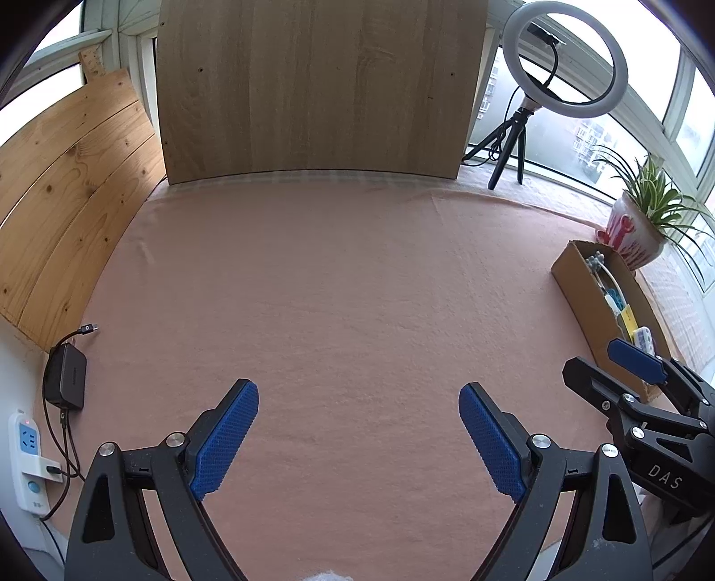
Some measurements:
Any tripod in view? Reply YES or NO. YES
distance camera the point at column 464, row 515 16.8 cm
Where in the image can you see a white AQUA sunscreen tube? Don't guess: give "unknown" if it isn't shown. unknown
